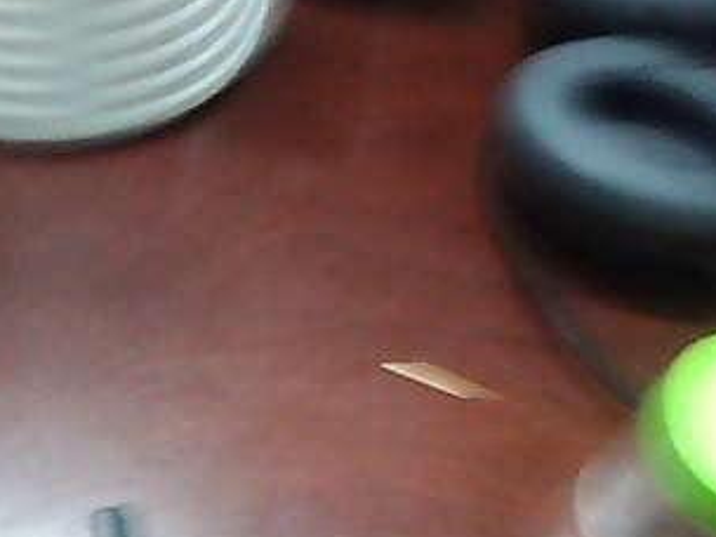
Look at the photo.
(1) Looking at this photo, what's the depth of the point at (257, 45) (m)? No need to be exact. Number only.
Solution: 0.39
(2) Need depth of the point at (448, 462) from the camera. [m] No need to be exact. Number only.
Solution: 0.33
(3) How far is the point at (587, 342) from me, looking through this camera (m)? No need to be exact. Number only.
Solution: 0.35
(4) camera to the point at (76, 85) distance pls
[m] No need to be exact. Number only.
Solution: 0.34
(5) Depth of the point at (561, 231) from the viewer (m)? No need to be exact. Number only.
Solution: 0.37
